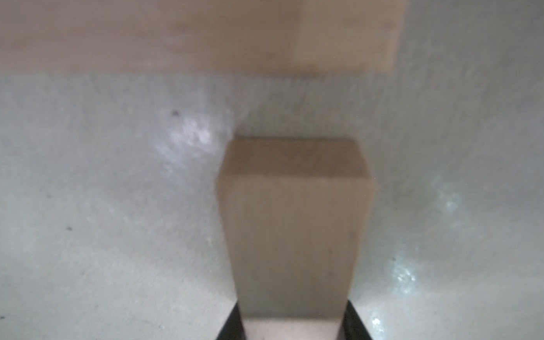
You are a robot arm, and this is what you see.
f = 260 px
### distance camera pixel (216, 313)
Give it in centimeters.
10.8cm

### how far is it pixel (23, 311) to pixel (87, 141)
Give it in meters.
0.097m

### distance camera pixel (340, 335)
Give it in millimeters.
81mm

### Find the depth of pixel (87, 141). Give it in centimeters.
6.5cm

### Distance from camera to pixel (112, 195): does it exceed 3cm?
yes

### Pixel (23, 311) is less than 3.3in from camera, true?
no

